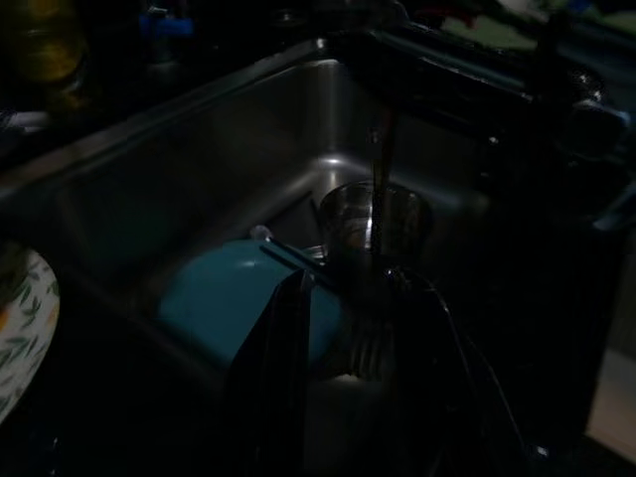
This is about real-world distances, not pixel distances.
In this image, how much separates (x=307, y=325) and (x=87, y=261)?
0.39 meters

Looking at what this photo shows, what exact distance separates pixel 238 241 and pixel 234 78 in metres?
0.21

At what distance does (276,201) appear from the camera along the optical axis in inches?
24.15

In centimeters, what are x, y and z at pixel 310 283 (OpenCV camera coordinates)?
(-0.3, 1.2, 10.5)

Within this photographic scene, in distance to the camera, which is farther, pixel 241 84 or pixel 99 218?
pixel 241 84

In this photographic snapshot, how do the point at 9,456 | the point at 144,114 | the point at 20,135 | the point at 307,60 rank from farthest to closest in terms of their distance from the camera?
1. the point at 307,60
2. the point at 144,114
3. the point at 20,135
4. the point at 9,456

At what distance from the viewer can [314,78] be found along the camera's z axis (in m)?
0.58

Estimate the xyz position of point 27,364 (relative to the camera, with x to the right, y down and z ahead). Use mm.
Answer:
(-141, 61, 189)

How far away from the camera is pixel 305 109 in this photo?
60.0 centimetres

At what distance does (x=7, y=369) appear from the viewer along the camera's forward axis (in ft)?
0.62

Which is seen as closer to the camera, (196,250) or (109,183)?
(109,183)

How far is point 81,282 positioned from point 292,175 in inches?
16.52

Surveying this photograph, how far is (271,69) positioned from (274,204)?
0.626 ft

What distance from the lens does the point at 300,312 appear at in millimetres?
89

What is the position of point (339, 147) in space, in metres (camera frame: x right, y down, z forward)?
(0.027, -0.145, 0.649)

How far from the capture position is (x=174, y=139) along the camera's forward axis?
1.489ft

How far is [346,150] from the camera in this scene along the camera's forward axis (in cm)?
65.2

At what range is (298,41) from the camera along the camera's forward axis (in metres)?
0.60

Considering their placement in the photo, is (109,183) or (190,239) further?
(190,239)

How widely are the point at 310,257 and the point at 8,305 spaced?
34.7 cm

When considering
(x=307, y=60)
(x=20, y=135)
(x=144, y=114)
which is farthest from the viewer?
(x=307, y=60)

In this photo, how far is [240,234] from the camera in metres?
0.57

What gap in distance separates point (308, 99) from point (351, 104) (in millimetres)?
66
